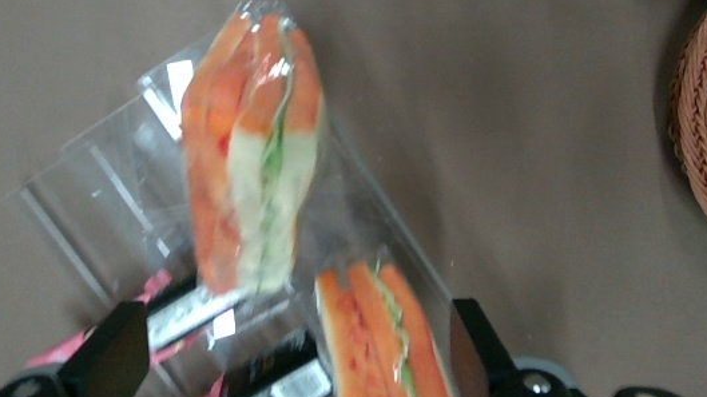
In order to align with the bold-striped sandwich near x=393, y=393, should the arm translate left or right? Right
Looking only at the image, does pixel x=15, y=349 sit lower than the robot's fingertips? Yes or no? Yes
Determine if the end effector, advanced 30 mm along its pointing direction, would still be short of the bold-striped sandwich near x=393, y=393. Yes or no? Yes
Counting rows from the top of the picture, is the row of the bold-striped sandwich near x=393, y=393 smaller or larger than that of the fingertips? Larger
